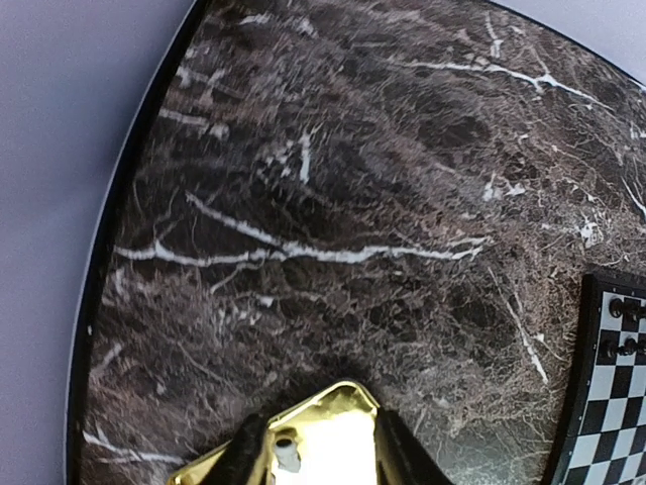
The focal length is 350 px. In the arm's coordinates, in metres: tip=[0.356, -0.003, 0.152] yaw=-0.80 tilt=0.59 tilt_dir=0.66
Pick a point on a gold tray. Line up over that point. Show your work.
Gold tray: pixel (333, 423)
Going straight down, the gripper lands at: (306, 356)
Error right in the picture: about 0.018 m
Error up in the picture: about -0.049 m
Picture right, in the arm's axes = (cos(yaw), sin(yaw)) = (cos(-0.80), sin(-0.80)) = (0.697, -0.717)
Picture up, in the arm's axes = (-sin(yaw), cos(yaw)) = (0.717, 0.697)
Move = error right * picture right + error up * picture up = 0.018 * (0.697, -0.717) + (-0.049) * (0.717, 0.697) = (-0.023, -0.047) m
Goal = tip + move = (0.356, -0.003) + (-0.023, -0.047) = (0.333, -0.050) m
Length of the move = sqrt((-0.023)^2 + (-0.047)^2) = 0.052 m
Lined up before moving (within 0.02 m)? 0.052 >= 0.02, so no
